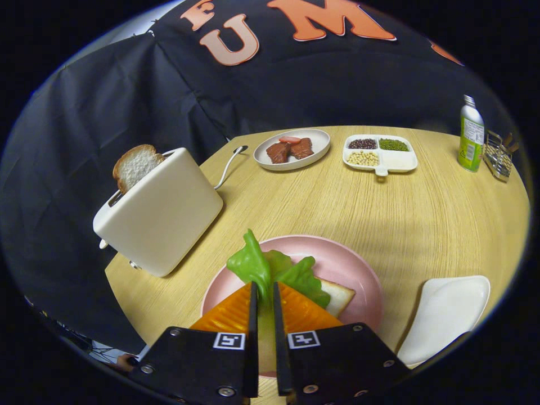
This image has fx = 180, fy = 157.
For the pink plate at (x=348, y=264) versus the spot at pixel (x=369, y=313), closer to the camera is the spot at pixel (x=369, y=313).
The camera depth at the bread at (x=337, y=296) is 0.15 m.
Checking the greens at (x=266, y=269) against the toaster at (x=163, y=216), the farther from the camera turns out to be the toaster.
The spot at pixel (x=306, y=182) sits 0.36 m from the camera.
